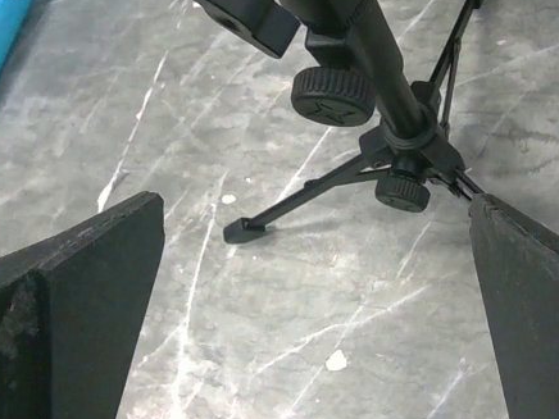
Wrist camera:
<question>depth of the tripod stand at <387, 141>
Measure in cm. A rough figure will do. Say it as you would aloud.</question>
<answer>Twenty-two centimetres.</answer>
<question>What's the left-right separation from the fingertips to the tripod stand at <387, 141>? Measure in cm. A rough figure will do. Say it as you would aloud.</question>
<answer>Right: three centimetres.</answer>
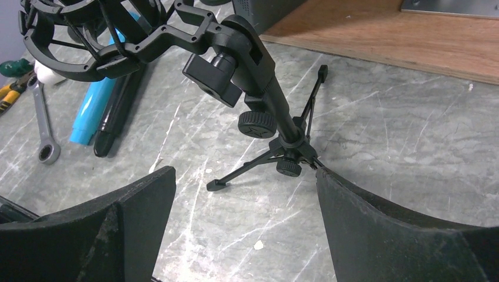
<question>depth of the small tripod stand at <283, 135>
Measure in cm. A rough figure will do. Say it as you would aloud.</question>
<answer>Twenty-one centimetres.</answer>
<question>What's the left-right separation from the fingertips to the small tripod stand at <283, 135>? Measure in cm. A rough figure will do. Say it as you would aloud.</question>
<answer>Right: three centimetres.</answer>
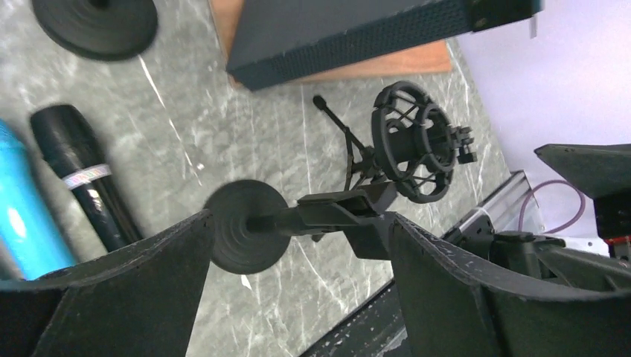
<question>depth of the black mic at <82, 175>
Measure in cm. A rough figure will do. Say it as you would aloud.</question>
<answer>Twenty-eight centimetres.</answer>
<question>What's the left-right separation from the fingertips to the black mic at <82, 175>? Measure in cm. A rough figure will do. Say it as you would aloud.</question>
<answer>Left: twenty centimetres.</answer>
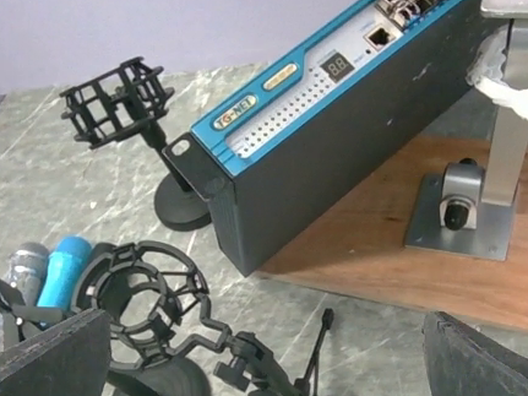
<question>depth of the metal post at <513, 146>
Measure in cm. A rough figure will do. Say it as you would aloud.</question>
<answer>Forty-three centimetres.</answer>
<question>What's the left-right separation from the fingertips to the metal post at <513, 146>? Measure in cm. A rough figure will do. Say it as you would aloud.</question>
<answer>Right: nineteen centimetres.</answer>
